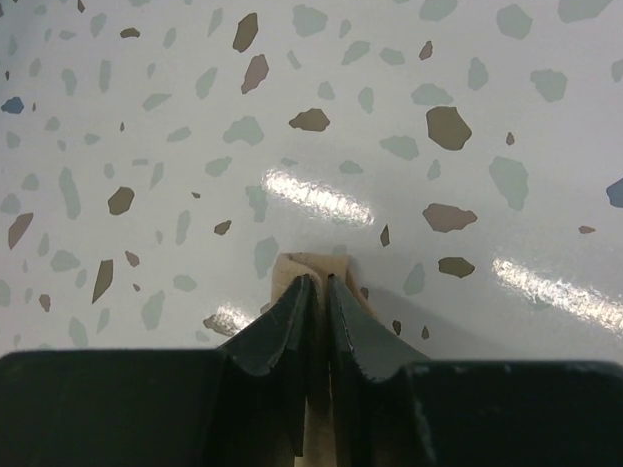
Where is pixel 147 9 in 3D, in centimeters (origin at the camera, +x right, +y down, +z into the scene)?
(-9.2, -12.6, 22.2)

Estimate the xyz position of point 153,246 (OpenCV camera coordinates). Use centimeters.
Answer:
(-8.4, 0.7, 21.0)

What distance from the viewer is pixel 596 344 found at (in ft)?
0.466

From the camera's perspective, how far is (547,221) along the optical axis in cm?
15.0

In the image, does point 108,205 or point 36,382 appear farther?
point 108,205

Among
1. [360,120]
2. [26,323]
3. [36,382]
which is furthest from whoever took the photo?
[26,323]

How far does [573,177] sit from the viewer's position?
148 mm

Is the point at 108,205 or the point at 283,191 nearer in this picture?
the point at 283,191

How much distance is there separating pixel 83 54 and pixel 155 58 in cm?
5.4

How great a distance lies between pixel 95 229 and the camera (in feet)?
0.734

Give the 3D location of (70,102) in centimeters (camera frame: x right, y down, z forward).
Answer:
(-14.4, -7.8, 23.7)

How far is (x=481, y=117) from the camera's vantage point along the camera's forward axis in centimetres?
16.0

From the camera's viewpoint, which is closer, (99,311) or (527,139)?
(527,139)

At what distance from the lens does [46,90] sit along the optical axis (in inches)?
9.60

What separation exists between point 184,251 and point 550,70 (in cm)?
18.3

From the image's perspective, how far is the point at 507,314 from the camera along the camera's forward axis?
152mm

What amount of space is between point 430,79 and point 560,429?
164 millimetres

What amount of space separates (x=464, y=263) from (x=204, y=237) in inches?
4.88

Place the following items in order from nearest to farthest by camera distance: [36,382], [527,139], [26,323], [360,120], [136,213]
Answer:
[36,382] < [527,139] < [360,120] < [136,213] < [26,323]

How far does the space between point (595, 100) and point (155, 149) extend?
20.4 centimetres

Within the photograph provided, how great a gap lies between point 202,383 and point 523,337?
0.150 m

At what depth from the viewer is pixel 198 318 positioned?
198 mm

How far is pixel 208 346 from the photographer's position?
0.641 ft
